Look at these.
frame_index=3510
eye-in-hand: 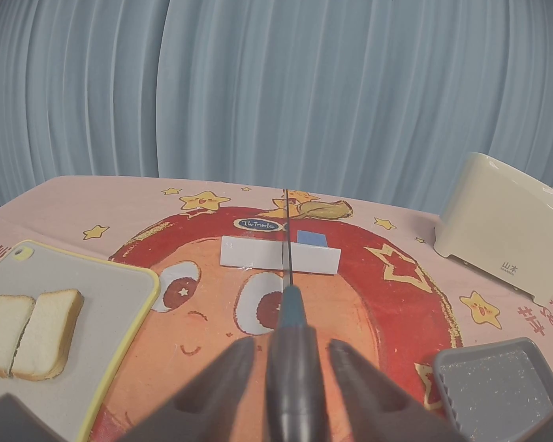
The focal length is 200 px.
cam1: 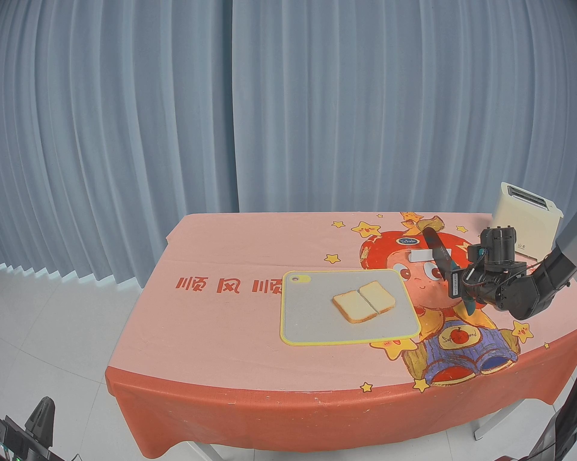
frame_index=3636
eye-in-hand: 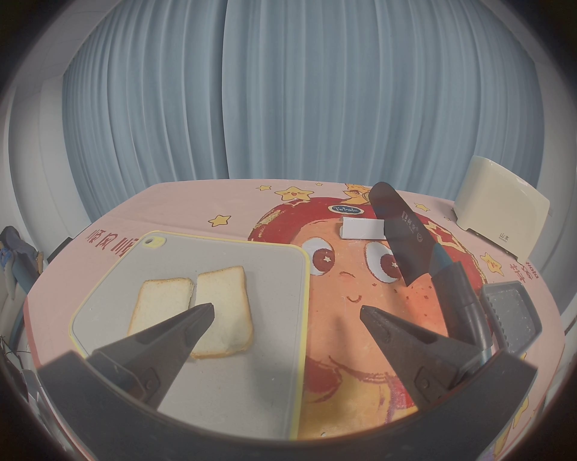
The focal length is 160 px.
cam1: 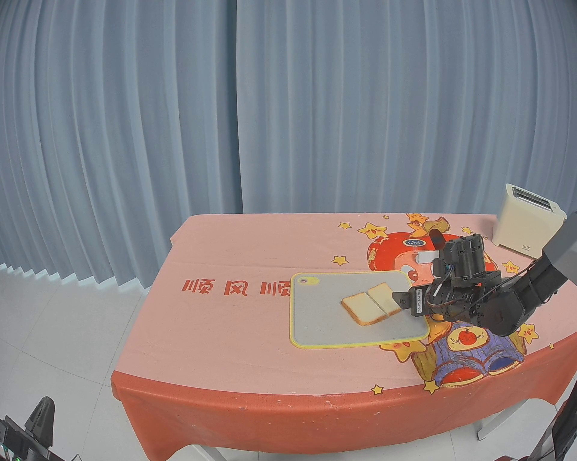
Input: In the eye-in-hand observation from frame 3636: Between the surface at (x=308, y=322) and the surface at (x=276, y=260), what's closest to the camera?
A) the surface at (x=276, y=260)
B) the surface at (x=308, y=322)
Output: B
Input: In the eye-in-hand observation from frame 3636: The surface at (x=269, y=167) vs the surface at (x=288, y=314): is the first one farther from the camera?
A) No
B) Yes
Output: B
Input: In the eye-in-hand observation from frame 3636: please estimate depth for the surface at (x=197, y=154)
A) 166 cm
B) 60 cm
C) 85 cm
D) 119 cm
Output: C
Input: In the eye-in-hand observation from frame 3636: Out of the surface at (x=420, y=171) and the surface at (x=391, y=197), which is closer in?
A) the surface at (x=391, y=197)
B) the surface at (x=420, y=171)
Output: A
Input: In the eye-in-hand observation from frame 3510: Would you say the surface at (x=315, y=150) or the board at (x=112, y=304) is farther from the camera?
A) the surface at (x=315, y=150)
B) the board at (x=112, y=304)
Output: A
